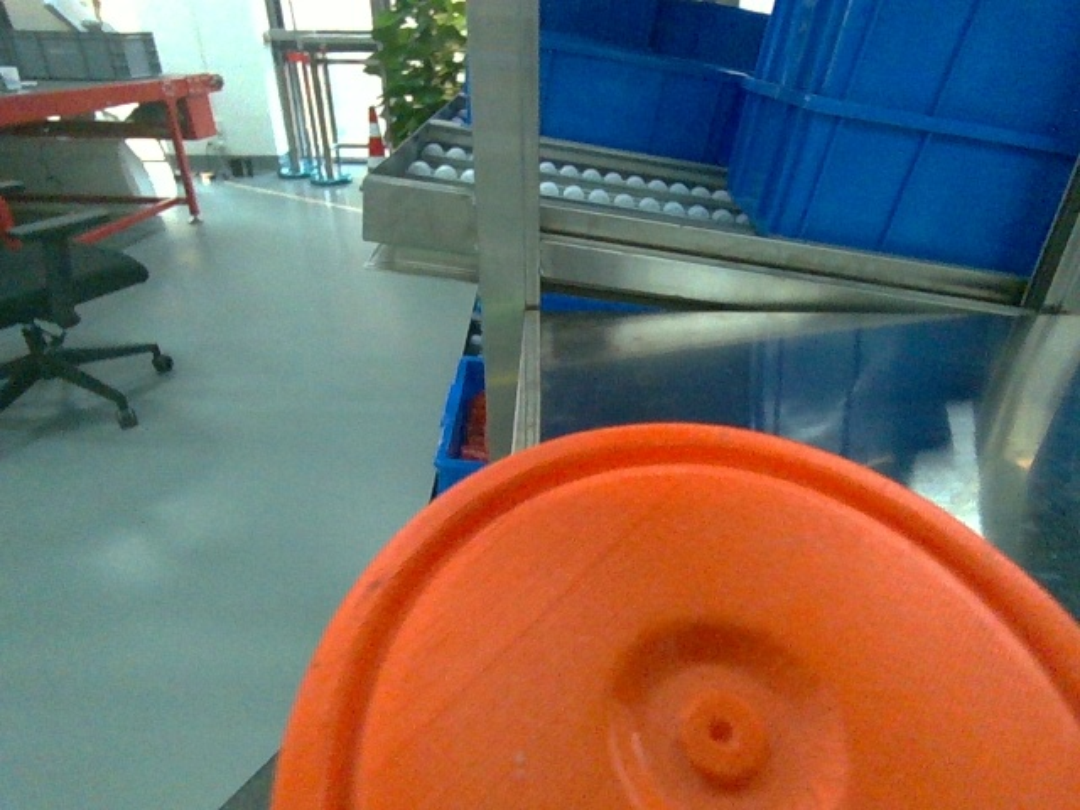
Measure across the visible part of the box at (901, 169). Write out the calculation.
Real span: about 15.4 cm
Endpoints: (886, 251), (912, 113)
Span in pixels = sqrt((912 - 886)^2 + (251 - 113)^2) = 140 px
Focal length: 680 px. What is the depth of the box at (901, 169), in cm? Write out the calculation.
Distance from the camera = focal length * real span / span in pixels = 680 * 15.4 / 140 = 74.8 cm
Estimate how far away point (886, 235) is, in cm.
80.9
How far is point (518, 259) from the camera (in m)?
0.718
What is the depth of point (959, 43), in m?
0.704
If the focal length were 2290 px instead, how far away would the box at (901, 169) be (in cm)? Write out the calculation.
Distance from the camera = focal length * real span / span in pixels = 2290 * 15.4 / 140 = 251.9 cm
